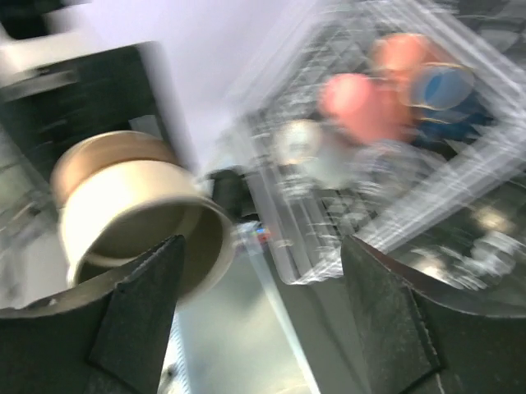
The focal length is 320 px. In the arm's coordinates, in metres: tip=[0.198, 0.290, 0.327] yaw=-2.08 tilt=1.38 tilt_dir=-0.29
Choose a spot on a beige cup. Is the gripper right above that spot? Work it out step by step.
Beige cup: pixel (125, 196)
Spot straight below the gripper: (478, 295)
Offset right in the image ≈ -0.019 m
Offset up in the image ≈ 0.012 m
Image right, in the arm's axes = (cos(yaw), sin(yaw)) = (cos(-2.08), sin(-2.08)) = (-0.487, -0.873)
Image up, in the arm's axes = (-sin(yaw), cos(yaw)) = (0.873, -0.487)
Move = offset right · image right + offset up · image up = -0.019 · (-0.487, -0.873) + 0.012 · (0.873, -0.487) = (0.020, 0.011) m
Target = tip + move = (0.198, 0.290) + (0.020, 0.011) = (0.218, 0.301) m
Length of the move = √(0.020² + 0.011²) = 0.023 m
Lined up (within 0.02 m)? 0.023 ≥ 0.02, so no
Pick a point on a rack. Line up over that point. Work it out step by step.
Rack: pixel (307, 221)
Spot straight below the gripper: (478, 295)
Offset right in the image ≈ -0.225 m
Offset up in the image ≈ 0.145 m
Image right, in the arm's axes = (cos(yaw), sin(yaw)) = (cos(-2.08), sin(-2.08)) = (-0.487, -0.873)
Image up, in the arm's axes = (-sin(yaw), cos(yaw)) = (0.873, -0.487)
Move = offset right · image right + offset up · image up = -0.225 · (-0.487, -0.873) + 0.145 · (0.873, -0.487) = (0.236, 0.126) m
Target = tip + move = (0.198, 0.290) + (0.236, 0.126) = (0.434, 0.416) m
Length of the move = √(0.236² + 0.126²) = 0.268 m
Lined up before moving (within 0.02 m)? 0.268 ≥ 0.02, so no
